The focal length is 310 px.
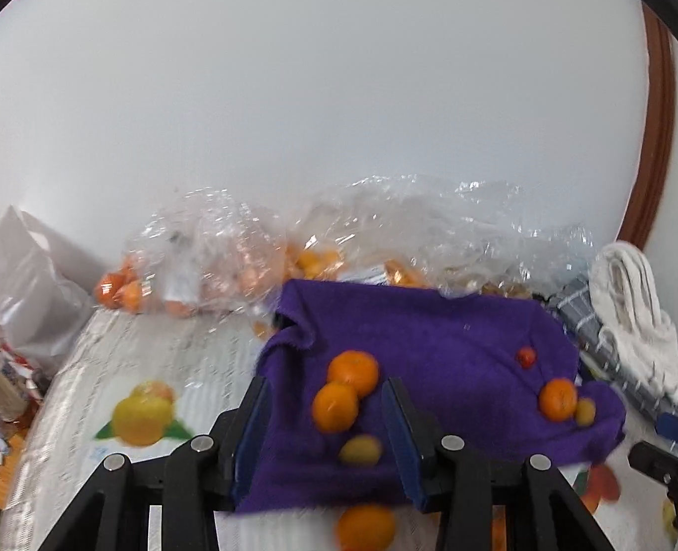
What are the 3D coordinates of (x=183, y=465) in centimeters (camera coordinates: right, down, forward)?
(-3.9, 4.7, 5.9)

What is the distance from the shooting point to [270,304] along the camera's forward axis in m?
0.277

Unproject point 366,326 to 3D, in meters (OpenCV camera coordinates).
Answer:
(0.028, 0.052, 0.310)

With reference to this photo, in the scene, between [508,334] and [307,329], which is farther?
[508,334]

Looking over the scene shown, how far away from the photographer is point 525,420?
217 millimetres

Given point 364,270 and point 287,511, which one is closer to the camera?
point 287,511

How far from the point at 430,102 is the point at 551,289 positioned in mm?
337

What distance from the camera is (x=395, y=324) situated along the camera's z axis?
0.318 meters

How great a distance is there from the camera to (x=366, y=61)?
1.011 ft

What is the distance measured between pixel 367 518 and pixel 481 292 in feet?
0.977

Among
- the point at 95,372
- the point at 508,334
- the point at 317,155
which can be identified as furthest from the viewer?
the point at 317,155

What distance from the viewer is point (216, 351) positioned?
0.256 meters

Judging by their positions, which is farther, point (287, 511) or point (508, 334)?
point (508, 334)

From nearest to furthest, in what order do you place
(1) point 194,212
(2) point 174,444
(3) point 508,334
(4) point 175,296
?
(2) point 174,444
(4) point 175,296
(1) point 194,212
(3) point 508,334

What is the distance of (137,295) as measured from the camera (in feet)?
0.892

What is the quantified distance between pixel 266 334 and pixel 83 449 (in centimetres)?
20.0

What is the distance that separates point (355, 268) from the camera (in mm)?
343

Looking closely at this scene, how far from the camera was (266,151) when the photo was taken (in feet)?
1.146

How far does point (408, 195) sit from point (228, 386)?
29.6 cm

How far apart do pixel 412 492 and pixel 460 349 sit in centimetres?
25.6

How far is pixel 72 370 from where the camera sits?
196 millimetres

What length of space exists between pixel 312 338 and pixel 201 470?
0.625ft

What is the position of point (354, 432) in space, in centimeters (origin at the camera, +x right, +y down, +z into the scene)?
(1.2, 11.1, 19.8)
